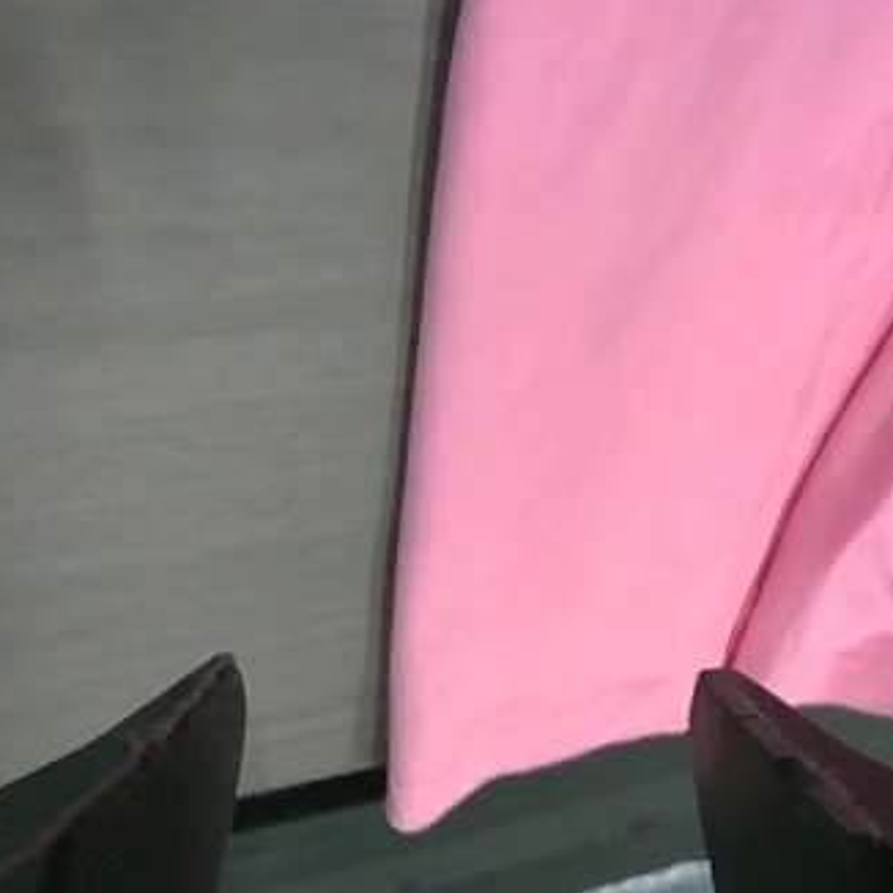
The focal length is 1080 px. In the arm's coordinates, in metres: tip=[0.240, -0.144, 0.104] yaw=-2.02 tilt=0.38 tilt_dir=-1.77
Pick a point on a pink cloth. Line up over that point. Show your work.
Pink cloth: at (839, 193)
Where the gripper would land: (307, 335)
Gap right in the image: about 0.118 m
Gap up in the image: about 0.011 m
Image right, in the arm's axes = (cos(yaw), sin(yaw)) = (cos(-2.02), sin(-2.02)) = (-0.434, -0.901)
Image up, in the arm's axes = (-sin(yaw), cos(yaw)) = (0.901, -0.434)
Move = gap right * image right + gap up * image up = 0.118 * (-0.434, -0.901) + 0.011 * (0.901, -0.434) = (-0.041, -0.111) m
Target = tip + move = (0.240, -0.144) + (-0.041, -0.111) = (0.199, -0.255) m
Length of the move = sqrt((-0.041)^2 + (-0.111)^2) = 0.118 m
Lined up to begin with (within 0.02 m)? 0.118 >= 0.02, so no
